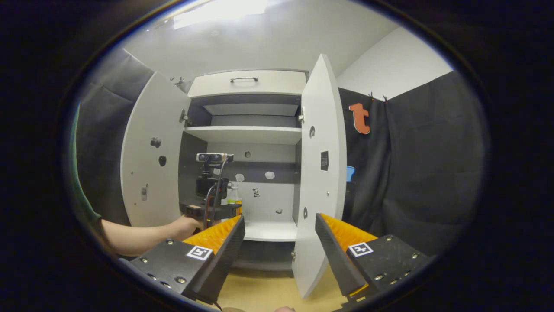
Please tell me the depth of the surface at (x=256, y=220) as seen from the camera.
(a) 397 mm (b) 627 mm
(b) 627 mm
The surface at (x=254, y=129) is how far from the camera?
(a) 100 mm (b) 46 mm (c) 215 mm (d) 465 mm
(d) 465 mm
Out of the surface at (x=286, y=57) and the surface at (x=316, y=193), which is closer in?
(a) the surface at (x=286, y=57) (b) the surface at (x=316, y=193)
(b) the surface at (x=316, y=193)
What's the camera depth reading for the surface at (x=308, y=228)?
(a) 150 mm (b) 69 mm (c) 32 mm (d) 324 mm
(d) 324 mm
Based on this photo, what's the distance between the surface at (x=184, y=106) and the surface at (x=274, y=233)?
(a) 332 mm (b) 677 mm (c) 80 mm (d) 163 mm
(b) 677 mm
